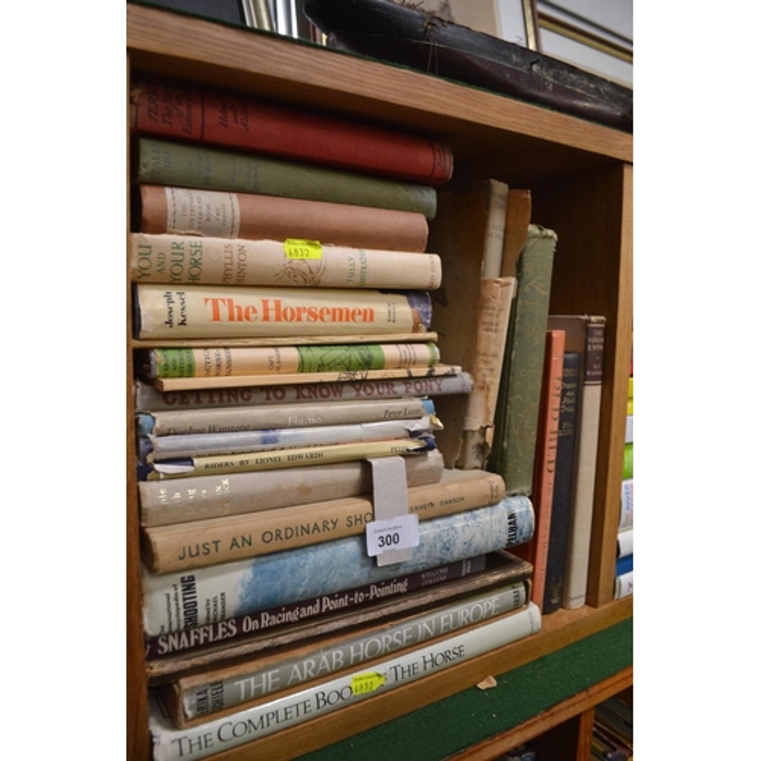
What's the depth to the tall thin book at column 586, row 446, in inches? From the lens, the tall thin book at column 586, row 446 is about 26.6 inches away.
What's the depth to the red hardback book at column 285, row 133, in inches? From the lens, the red hardback book at column 285, row 133 is about 20.7 inches away.
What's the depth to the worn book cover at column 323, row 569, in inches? From the lens, the worn book cover at column 323, row 569 is about 21.3 inches away.
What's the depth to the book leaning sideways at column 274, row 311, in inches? From the lens, the book leaning sideways at column 274, row 311 is about 21.1 inches away.
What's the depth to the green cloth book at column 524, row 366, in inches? From the lens, the green cloth book at column 524, row 366 is about 25.0 inches away.
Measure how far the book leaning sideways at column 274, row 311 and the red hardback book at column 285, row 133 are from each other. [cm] The 3D distance between the book leaning sideways at column 274, row 311 and the red hardback book at column 285, row 133 comes to 11.2 centimetres.
